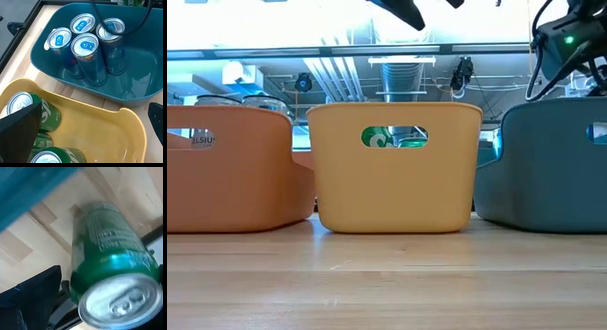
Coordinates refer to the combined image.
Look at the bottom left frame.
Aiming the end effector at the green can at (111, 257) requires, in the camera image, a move up.
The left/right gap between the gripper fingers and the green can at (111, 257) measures 0.3 cm left.
